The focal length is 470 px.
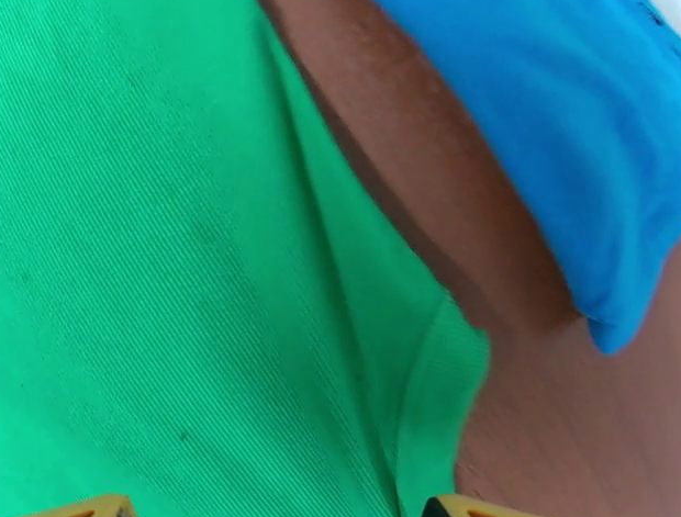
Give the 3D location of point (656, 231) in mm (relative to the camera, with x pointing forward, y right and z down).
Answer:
(162, 138, -14)

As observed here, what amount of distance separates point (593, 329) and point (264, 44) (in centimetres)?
16.6

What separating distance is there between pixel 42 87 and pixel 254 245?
0.10 meters

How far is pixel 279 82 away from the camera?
15.2 centimetres

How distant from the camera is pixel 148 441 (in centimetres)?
14.0

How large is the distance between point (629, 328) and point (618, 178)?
0.06 metres

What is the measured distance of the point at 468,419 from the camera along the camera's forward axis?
0.556 ft

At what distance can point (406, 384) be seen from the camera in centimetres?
16.1

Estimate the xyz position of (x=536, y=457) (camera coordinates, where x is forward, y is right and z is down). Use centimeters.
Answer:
(17.8, 9.0, 8.6)

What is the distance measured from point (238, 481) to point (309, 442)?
0.03 metres

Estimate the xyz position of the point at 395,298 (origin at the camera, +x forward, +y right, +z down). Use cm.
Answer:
(15.9, 1.9, 1.3)

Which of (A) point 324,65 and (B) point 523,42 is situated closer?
(B) point 523,42

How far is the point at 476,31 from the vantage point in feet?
0.45

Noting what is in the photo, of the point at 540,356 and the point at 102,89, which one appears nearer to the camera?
the point at 102,89

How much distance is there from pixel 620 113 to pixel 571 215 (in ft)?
0.17

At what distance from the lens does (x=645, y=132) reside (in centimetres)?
15.3

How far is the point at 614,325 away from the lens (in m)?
0.15

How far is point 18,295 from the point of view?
0.431ft

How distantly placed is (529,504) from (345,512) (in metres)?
0.09

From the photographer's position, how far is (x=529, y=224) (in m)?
0.18

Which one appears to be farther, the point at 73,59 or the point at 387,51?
the point at 387,51
